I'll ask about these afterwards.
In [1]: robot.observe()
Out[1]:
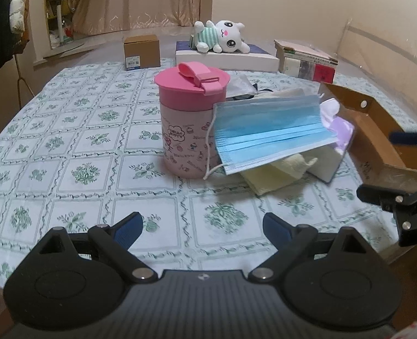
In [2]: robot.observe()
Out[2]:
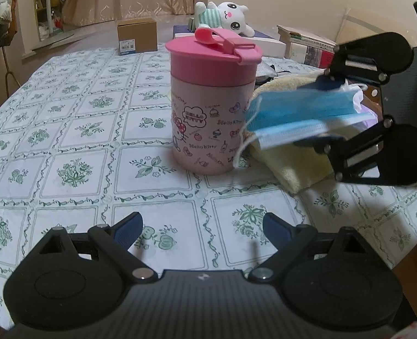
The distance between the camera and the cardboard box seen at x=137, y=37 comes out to 49.3 centimetres.
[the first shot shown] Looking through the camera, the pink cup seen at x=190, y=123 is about 22.5 centimetres away.
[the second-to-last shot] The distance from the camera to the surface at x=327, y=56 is 60.8 centimetres.
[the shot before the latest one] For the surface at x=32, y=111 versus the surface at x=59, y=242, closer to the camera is the surface at x=59, y=242.
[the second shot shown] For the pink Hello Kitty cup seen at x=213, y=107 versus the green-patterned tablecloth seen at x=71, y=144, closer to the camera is the pink Hello Kitty cup.
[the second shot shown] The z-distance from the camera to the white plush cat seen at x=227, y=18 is 47.2 centimetres.
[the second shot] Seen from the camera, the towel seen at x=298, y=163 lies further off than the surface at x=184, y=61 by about 6.7 centimetres.
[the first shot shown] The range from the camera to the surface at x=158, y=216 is 23.4 centimetres.
